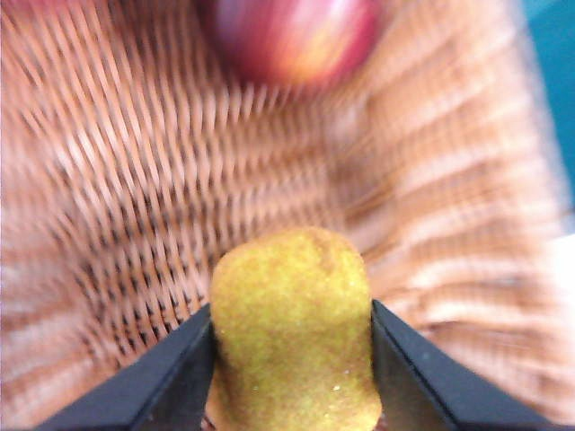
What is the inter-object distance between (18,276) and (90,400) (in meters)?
0.096

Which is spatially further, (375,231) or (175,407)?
(375,231)

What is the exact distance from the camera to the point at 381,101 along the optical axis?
172 mm

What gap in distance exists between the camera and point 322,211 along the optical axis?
186mm

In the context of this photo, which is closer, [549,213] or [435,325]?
[549,213]

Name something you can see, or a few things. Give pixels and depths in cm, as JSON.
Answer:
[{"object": "yellowish fruit", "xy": [293, 327], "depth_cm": 10.9}, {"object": "apple", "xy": [293, 37], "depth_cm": 13.3}]

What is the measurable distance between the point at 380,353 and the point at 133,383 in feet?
0.194

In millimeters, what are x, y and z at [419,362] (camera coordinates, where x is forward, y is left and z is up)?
(86, -26, -31)

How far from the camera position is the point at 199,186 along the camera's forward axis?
18.0 centimetres

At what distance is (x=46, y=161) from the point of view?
0.169 meters

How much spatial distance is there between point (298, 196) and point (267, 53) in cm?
6.7

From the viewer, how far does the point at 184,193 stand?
0.180 meters

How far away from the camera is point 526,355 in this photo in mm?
143

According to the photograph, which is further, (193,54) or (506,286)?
(193,54)

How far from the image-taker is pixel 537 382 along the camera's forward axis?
0.463 feet

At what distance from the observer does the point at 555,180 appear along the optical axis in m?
0.199

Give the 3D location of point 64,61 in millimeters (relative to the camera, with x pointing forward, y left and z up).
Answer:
(171, 96, 65)

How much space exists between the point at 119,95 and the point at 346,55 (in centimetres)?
9.8
